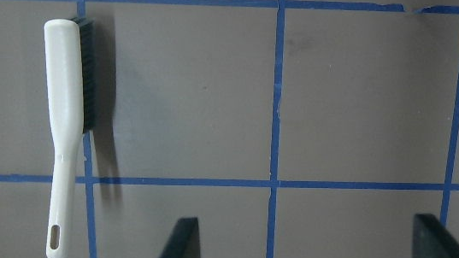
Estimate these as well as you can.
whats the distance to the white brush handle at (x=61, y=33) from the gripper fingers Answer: 38.7 centimetres
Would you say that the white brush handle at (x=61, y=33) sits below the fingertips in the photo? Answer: no
